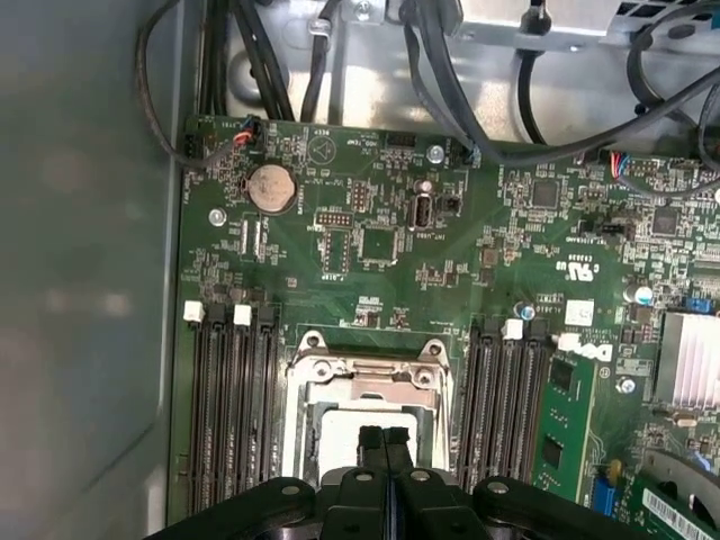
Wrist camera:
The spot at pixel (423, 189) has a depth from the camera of nineteen centimetres.
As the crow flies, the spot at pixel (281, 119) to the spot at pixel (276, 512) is seventeen centimetres.
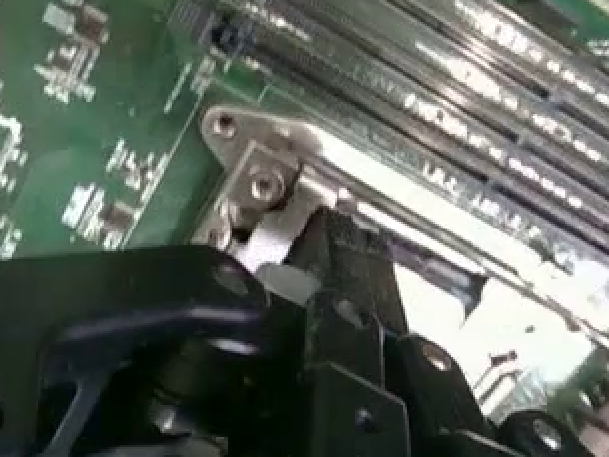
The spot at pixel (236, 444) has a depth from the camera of eleven centimetres.
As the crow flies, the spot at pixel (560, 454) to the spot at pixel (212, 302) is five centimetres.
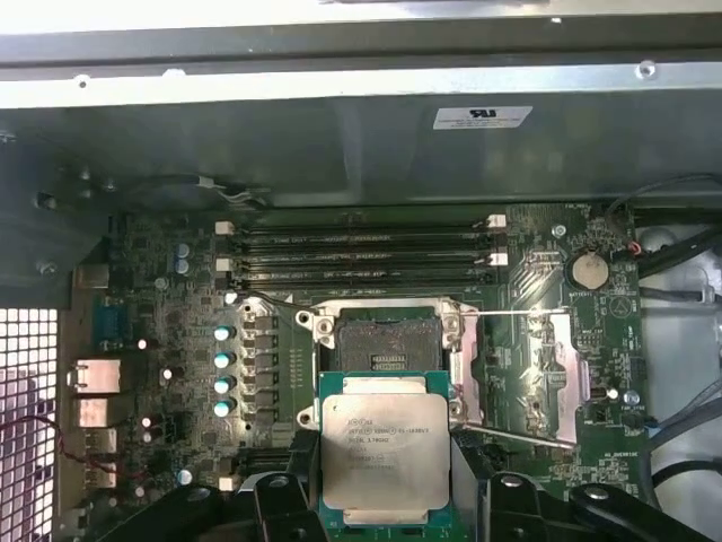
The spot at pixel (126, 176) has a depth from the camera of twenty centimetres.
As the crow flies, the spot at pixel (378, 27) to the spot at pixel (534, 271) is eighteen centimetres.
